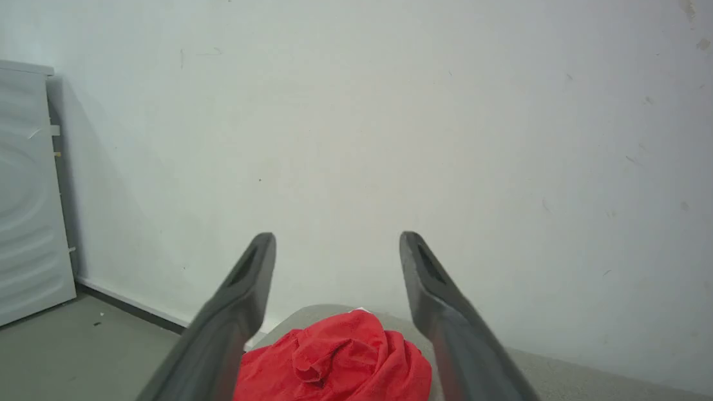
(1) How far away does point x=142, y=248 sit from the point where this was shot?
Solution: Roughly 103.9 cm
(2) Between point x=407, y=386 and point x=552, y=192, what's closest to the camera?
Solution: Point x=407, y=386
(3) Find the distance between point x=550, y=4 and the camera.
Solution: Roughly 50.2 cm
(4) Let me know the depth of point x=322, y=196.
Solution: Roughly 74.0 cm
